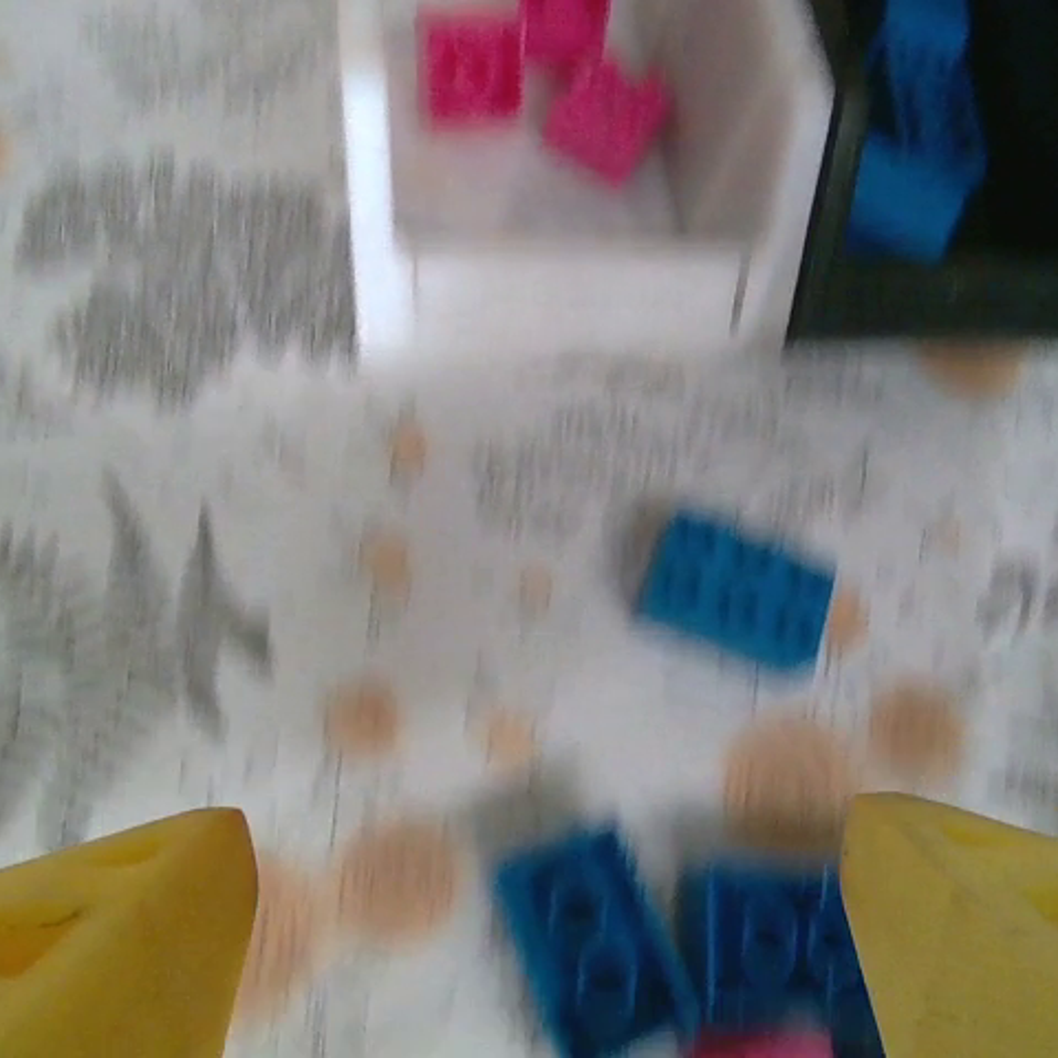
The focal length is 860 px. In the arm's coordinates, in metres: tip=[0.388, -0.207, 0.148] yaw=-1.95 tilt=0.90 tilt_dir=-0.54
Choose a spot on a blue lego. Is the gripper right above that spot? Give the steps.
Blue lego: pixel (609, 986)
Going straight down, the gripper lands at: (450, 888)
Gap right in the image ≈ 0.033 m
Gap up in the image ≈ -0.021 m
Image right, in the arm's axes = (cos(yaw), sin(yaw)) = (cos(-1.95), sin(-1.95)) = (-0.370, -0.929)
Image up, in the arm's axes = (-sin(yaw), cos(yaw)) = (0.929, -0.370)
Move = gap right × image right + gap up × image up = 0.033 × (-0.370, -0.929) + (-0.021) × (0.929, -0.370) = (-0.032, -0.023) m
Goal = tip + move = (0.388, -0.207) + (-0.032, -0.023) = (0.356, -0.230) m
Length of the move = √((-0.032)² + (-0.023)²) = 0.039 m
Lined up (within 0.02 m)? 0.039 ≥ 0.02, so no
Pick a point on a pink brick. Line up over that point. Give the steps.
Pink brick: pixel (571, 34)
Going straight down, the gripper lands at: (450, 888)
Gap right in the image ≈ 0.030 m
Gap up in the image ≈ 0.262 m
Image right, in the arm's axes = (cos(yaw), sin(yaw)) = (cos(-1.95), sin(-1.95)) = (-0.370, -0.929)
Image up, in the arm's axes = (-sin(yaw), cos(yaw)) = (0.929, -0.370)
Move = gap right × image right + gap up × image up = 0.030 × (-0.370, -0.929) + 0.262 × (0.929, -0.370) = (0.232, -0.125) m
Goal = tip + move = (0.388, -0.207) + (0.232, -0.125) = (0.620, -0.332) m
Length of the move = √(0.232² + (-0.125)²) = 0.264 m
Lined up before the move (within 0.02 m)? 0.264 ≥ 0.02, so no
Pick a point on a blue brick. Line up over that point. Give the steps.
Blue brick: pixel (768, 937)
Going straight down, the gripper lands at: (450, 888)
Gap right in the image ≈ 0.072 m
Gap up in the image ≈ -0.012 m
Image right, in the arm's axes = (cos(yaw), sin(yaw)) = (cos(-1.95), sin(-1.95)) = (-0.370, -0.929)
Image up, in the arm's axes = (-sin(yaw), cos(yaw)) = (0.929, -0.370)
Move = gap right × image right + gap up × image up = 0.072 × (-0.370, -0.929) + (-0.012) × (0.929, -0.370) = (-0.038, -0.062) m
Goal = tip + move = (0.388, -0.207) + (-0.038, -0.062) = (0.350, -0.269) m
Length of the move = √((-0.038)² + (-0.062)²) = 0.073 m
Lined up before the move (within 0.02 m)? 0.073 ≥ 0.02, so no
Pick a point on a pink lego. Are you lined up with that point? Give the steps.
Pink lego: pixel (605, 120)
Going straight down, the gripper lands at: (450, 888)
Gap right in the image ≈ 0.041 m
Gap up in the image ≈ 0.227 m
Image right, in the arm's axes = (cos(yaw), sin(yaw)) = (cos(-1.95), sin(-1.95)) = (-0.370, -0.929)
Image up, in the arm's axes = (-sin(yaw), cos(yaw)) = (0.929, -0.370)
Move = gap right × image right + gap up × image up = 0.041 × (-0.370, -0.929) + 0.227 × (0.929, -0.370) = (0.196, -0.122) m
Goal = tip + move = (0.388, -0.207) + (0.196, -0.122) = (0.584, -0.329) m
Length of the move = √(0.196² + (-0.122)²) = 0.231 m
Lined up (within 0.02 m)? 0.231 ≥ 0.02, so no
